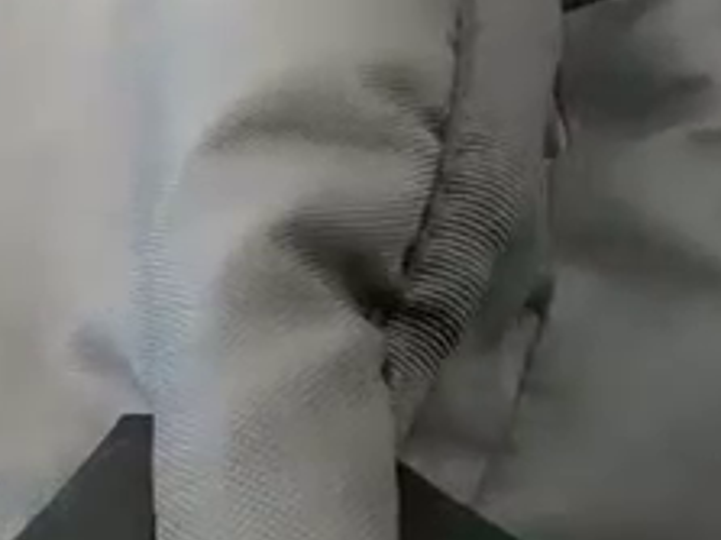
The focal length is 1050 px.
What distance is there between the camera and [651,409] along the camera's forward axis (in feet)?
0.394

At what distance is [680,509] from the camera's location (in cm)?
11.7

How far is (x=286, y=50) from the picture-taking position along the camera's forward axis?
102mm

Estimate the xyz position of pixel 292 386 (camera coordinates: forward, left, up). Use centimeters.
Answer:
(8.1, 0.6, -0.9)

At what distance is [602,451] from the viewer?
117 millimetres

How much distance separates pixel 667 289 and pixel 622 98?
0.025 m

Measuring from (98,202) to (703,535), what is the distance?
0.073m

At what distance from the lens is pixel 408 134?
0.332 ft

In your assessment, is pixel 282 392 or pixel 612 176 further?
pixel 612 176

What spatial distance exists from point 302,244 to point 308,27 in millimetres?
25

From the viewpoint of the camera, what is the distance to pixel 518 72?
110 millimetres

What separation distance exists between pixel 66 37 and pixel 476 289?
2.65 inches

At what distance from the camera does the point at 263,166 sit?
94 millimetres

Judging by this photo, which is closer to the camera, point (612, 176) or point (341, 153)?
point (341, 153)

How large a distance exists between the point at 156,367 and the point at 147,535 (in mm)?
17

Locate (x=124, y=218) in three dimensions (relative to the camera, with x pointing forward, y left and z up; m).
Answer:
(0.114, 0.026, 0.006)

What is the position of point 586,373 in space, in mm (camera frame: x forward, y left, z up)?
(121, -24, -11)

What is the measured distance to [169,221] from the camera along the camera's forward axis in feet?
0.309

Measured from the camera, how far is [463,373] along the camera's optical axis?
10.8cm
